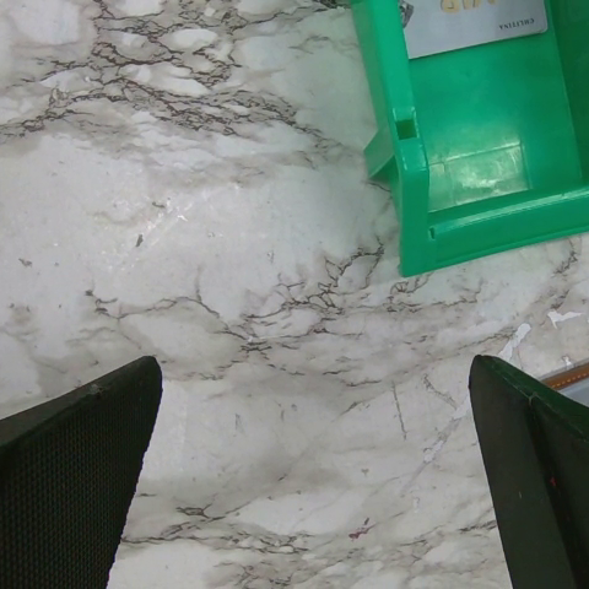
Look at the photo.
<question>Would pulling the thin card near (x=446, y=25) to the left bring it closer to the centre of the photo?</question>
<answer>yes</answer>
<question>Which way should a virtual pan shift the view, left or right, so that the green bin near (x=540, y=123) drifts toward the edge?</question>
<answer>left</answer>
